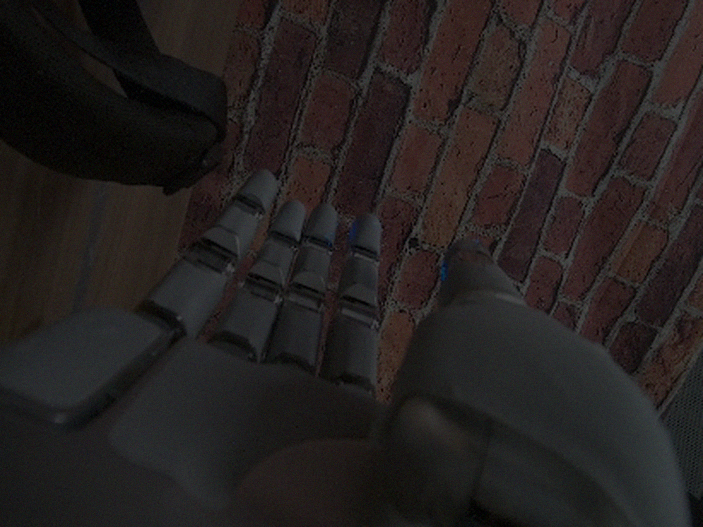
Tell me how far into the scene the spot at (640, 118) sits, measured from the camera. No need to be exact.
60 cm
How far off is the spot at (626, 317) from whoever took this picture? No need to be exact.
68 cm
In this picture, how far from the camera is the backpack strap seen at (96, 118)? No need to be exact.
12 cm
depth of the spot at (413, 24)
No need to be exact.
52 cm
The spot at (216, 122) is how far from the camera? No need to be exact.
20 cm
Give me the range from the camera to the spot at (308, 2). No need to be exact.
50 cm
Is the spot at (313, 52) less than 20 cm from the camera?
no
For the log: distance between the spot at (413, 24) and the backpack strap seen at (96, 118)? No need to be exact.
50 cm
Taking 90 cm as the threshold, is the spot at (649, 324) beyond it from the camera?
no
